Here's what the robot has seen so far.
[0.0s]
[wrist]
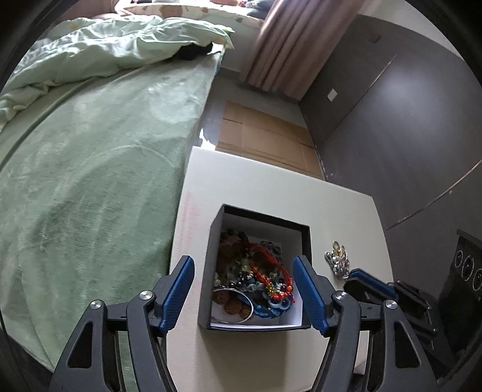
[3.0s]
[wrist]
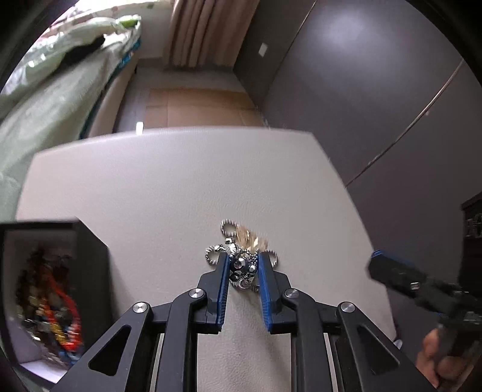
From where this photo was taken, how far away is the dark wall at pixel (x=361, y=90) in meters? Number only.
0.433
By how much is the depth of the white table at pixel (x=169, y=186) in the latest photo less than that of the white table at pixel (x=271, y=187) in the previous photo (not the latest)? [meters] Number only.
0.122
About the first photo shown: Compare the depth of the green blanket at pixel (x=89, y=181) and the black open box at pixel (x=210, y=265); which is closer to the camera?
black open box
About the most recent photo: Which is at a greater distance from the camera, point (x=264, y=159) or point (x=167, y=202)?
point (x=264, y=159)
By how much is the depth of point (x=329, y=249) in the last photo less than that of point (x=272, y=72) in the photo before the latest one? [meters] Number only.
0.979
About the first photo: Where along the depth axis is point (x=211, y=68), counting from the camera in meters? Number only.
0.489
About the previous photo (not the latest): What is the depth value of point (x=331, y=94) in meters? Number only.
1.048
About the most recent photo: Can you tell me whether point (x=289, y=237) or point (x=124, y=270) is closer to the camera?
point (x=124, y=270)
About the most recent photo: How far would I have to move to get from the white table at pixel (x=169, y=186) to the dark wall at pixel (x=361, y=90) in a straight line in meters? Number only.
0.662
